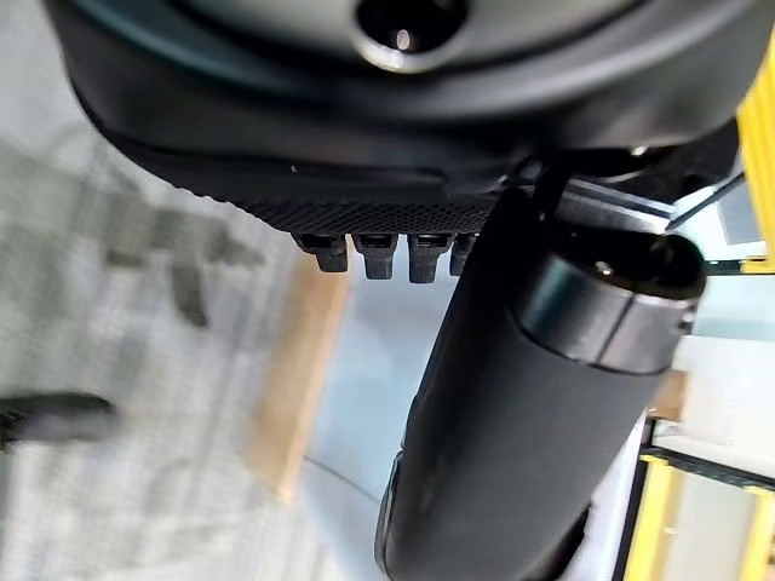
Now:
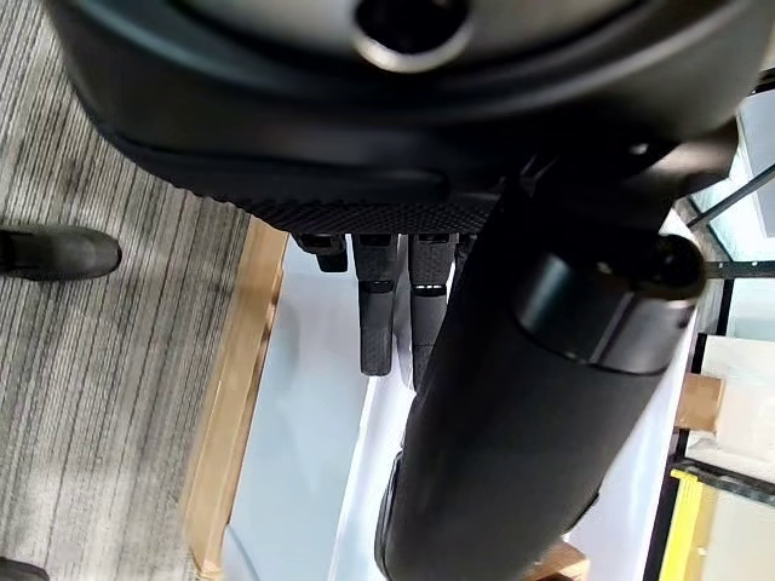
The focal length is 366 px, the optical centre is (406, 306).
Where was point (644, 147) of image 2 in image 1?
on the gripper
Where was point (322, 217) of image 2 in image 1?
on the gripper
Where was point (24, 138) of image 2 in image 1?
hidden
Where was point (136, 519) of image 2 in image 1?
[203, 467]
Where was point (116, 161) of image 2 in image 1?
hidden
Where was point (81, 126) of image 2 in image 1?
hidden
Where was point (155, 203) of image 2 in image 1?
hidden
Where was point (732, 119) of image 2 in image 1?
on the gripper
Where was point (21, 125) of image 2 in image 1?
hidden
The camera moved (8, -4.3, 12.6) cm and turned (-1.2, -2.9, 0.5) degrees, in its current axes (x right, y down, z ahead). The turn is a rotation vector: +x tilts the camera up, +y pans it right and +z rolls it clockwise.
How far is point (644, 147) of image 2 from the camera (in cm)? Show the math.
Match in image 1: it moves with the camera, so can't triangulate
Depth ≈ 5.5 cm
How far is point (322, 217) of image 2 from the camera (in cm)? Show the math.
Match in image 1: it moves with the camera, so can't triangulate
Depth ≈ 8.2 cm
